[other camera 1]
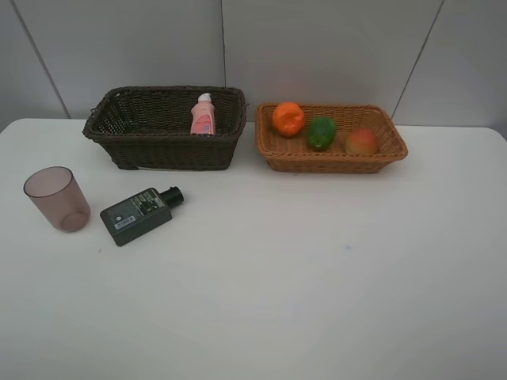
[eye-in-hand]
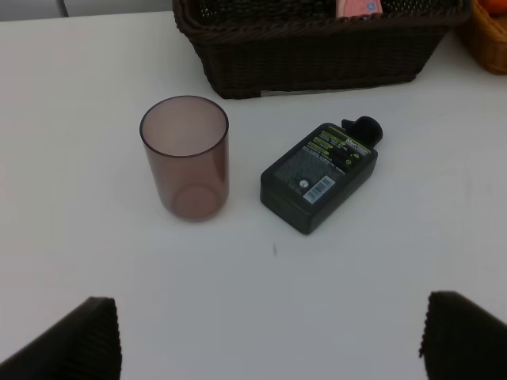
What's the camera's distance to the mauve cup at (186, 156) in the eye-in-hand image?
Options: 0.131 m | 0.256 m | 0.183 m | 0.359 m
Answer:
0.359 m
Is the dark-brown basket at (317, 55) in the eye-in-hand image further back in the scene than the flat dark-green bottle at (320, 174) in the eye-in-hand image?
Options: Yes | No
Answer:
Yes
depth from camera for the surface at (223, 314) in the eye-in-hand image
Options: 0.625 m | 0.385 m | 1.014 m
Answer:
0.385 m
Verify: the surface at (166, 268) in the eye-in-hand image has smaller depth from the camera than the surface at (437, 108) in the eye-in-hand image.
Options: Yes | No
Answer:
Yes
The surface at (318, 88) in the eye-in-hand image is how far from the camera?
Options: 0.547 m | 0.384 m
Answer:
0.547 m
